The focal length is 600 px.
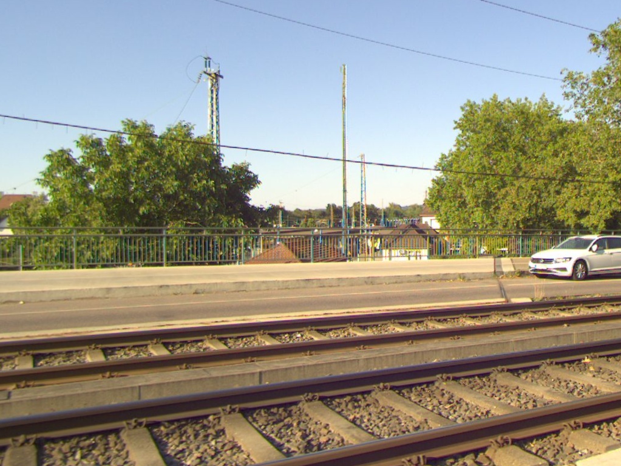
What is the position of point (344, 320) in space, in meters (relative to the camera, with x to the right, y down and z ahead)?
(0.48, 1.18, 8.40)

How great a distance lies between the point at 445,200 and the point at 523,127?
11.9m

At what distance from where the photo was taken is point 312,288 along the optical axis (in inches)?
566

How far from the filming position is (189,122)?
27.1 metres

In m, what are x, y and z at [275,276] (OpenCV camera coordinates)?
(-0.91, 1.16, 16.66)

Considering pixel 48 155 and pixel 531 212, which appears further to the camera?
pixel 531 212

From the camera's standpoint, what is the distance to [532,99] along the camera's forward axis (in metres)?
61.6

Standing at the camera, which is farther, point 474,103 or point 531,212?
point 474,103

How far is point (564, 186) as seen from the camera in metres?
31.5

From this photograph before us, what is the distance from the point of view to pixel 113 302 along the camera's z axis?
1206cm

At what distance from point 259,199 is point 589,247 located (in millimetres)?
14483

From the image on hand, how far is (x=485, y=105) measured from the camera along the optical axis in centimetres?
6155

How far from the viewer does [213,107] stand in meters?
37.5

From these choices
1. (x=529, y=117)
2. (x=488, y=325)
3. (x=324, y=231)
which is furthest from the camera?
(x=529, y=117)

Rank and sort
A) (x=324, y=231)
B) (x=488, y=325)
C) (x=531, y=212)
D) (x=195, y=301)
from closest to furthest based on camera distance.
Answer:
(x=488, y=325)
(x=195, y=301)
(x=324, y=231)
(x=531, y=212)

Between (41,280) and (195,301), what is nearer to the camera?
(195,301)

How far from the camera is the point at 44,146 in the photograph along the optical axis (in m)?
24.0

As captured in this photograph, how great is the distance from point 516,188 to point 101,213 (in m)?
23.8

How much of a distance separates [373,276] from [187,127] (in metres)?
12.4

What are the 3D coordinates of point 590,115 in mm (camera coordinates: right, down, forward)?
(16767, -6723, 34001)

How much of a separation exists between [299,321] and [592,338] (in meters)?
3.74

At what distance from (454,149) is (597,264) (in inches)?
1826

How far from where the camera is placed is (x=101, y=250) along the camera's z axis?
23.6m
